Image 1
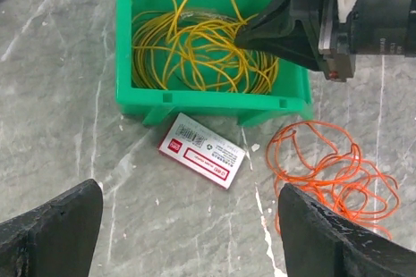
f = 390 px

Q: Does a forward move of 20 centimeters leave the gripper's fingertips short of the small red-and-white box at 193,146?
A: no
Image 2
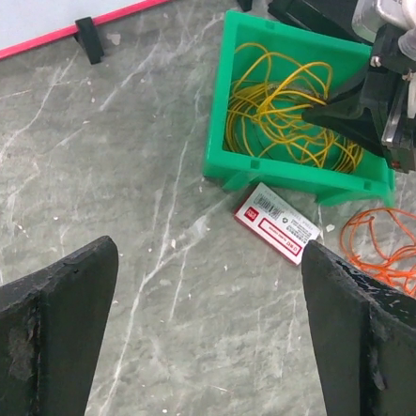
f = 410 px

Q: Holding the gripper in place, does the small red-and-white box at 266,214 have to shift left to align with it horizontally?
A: yes
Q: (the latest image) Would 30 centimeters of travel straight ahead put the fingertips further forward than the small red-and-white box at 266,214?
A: yes
